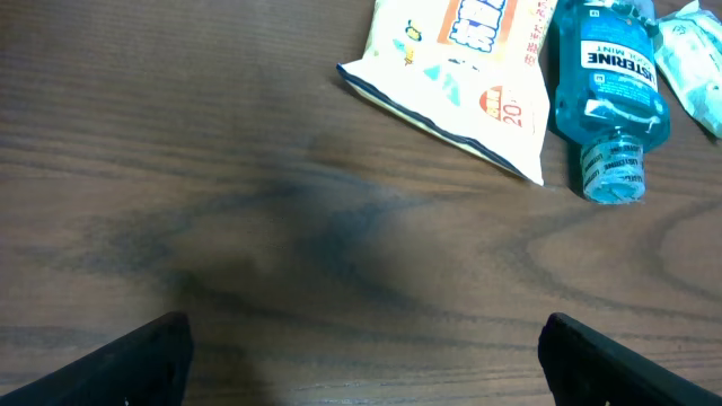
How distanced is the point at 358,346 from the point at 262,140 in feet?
0.386

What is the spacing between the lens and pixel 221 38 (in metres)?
0.213

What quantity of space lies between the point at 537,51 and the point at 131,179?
24.0 cm

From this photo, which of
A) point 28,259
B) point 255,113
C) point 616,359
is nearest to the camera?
point 616,359

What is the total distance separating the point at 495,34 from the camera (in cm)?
21.7

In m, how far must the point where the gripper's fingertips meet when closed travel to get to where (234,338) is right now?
0.094

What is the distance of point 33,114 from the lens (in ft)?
0.578

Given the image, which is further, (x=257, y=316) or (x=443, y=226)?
(x=443, y=226)

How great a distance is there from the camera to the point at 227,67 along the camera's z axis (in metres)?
0.208

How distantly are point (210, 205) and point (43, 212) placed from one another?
0.071 m

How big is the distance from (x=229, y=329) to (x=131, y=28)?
17.4 cm

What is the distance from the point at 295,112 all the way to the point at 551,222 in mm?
168

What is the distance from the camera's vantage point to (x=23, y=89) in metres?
0.179

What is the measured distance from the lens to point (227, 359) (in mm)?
161

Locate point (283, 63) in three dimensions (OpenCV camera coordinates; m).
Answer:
(-0.047, -0.083, 0.217)

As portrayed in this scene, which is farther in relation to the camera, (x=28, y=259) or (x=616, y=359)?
(x=28, y=259)

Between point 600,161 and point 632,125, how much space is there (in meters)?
0.030

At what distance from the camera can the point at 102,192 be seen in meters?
0.171

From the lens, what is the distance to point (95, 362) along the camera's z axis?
0.222 ft

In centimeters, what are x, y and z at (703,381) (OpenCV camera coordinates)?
(19.8, 10.4, 21.2)

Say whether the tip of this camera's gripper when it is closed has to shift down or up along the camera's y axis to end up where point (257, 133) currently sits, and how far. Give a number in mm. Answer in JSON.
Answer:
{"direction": "up", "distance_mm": 72}

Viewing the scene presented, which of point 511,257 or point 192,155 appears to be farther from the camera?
point 511,257

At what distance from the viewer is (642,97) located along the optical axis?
0.223m

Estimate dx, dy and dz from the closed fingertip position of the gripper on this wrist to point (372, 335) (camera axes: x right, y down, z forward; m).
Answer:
(0.006, 0.031, 0.083)

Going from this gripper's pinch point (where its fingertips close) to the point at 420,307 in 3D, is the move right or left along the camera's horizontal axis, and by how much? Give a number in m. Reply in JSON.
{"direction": "right", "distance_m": 0.030}

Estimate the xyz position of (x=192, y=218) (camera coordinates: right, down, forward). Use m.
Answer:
(-0.083, 0.007, 0.177)

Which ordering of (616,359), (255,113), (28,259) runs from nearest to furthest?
(616,359) → (28,259) → (255,113)
